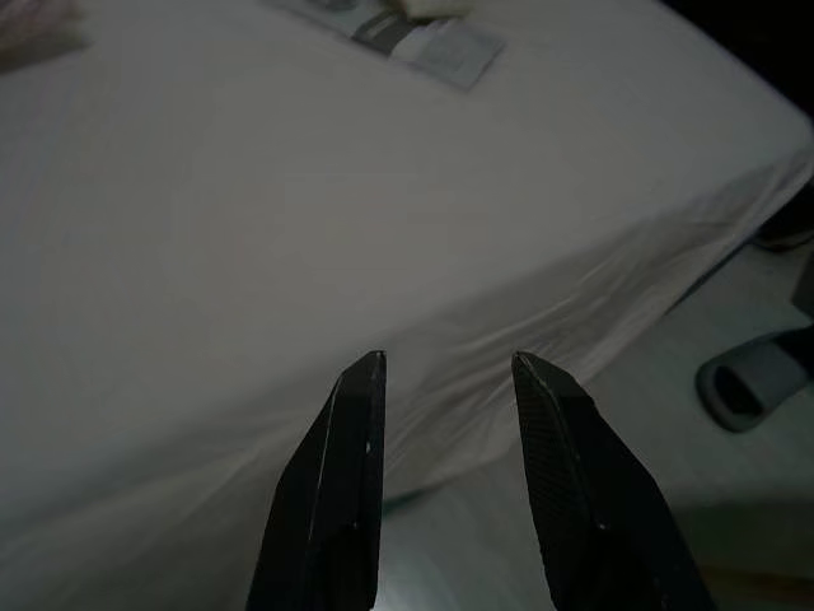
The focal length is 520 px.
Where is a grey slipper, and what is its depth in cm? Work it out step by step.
Location: (751, 383)
Endpoints: (707, 409), (790, 356)
Span in pixels = √((790 − 707)² + (409 − 356)²) = 98 px
Physical span ≈ 16.4 cm
Depth = focal length × physical span / span in pixels = 520 × 16.4 / 98 = 87.0 cm
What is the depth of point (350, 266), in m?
0.305
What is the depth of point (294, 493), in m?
0.074
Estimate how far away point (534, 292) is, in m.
0.370
